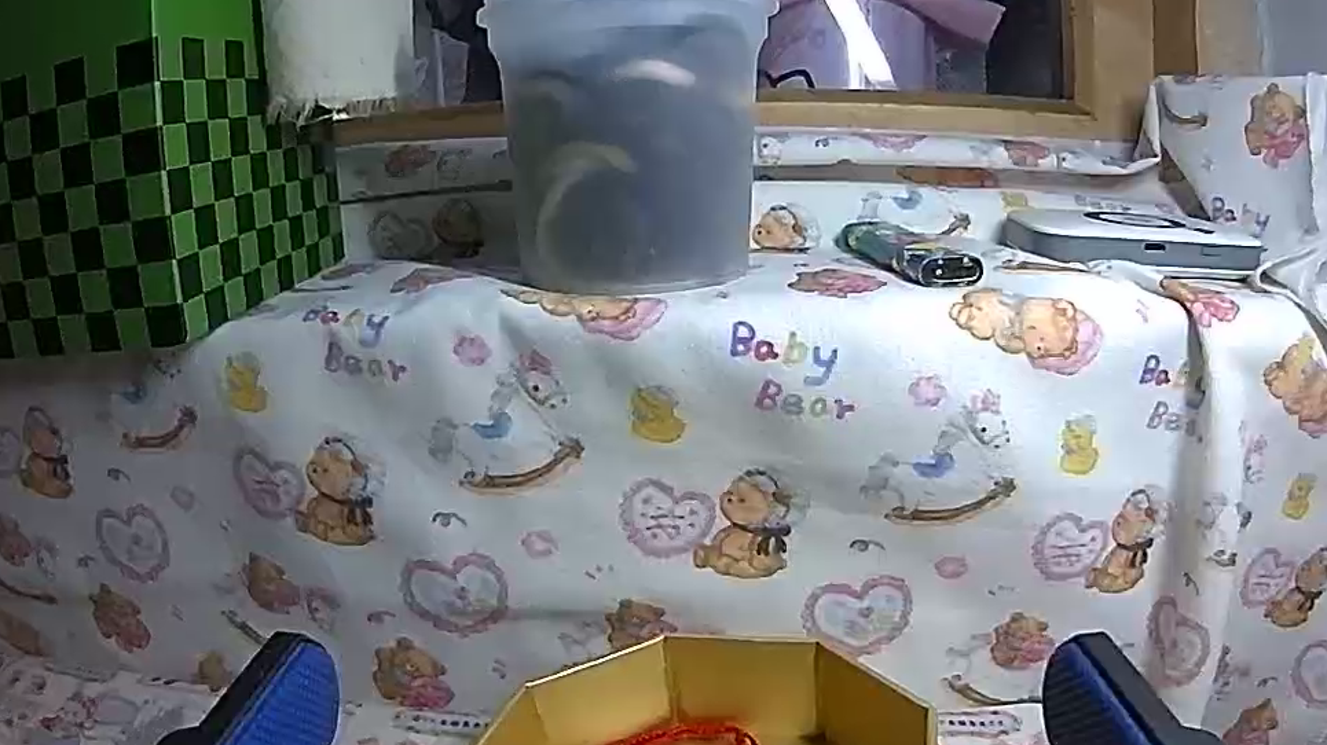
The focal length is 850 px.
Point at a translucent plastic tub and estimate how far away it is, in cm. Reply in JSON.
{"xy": [622, 47], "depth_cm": 23.2}
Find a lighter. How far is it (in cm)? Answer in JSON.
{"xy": [927, 264], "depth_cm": 25.4}
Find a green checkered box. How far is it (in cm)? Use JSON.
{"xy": [72, 171], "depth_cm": 19.9}
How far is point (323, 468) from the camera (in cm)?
25.2
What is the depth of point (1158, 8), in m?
0.349
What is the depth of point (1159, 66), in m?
0.355
